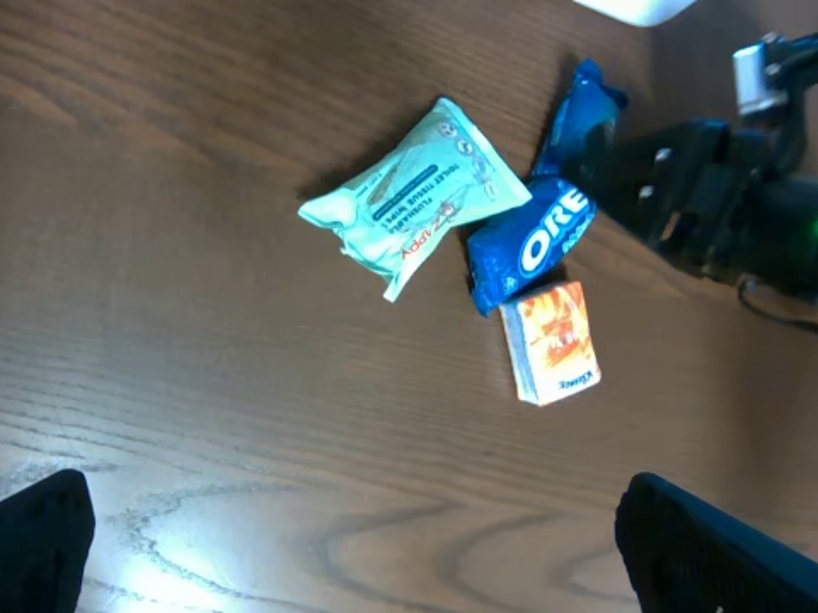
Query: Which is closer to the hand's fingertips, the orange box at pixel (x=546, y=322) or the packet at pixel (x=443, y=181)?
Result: the packet
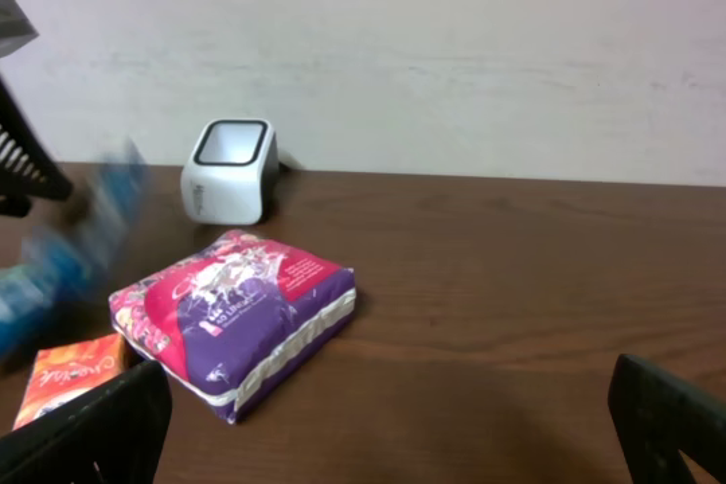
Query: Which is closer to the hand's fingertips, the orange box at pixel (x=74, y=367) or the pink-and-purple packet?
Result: the pink-and-purple packet
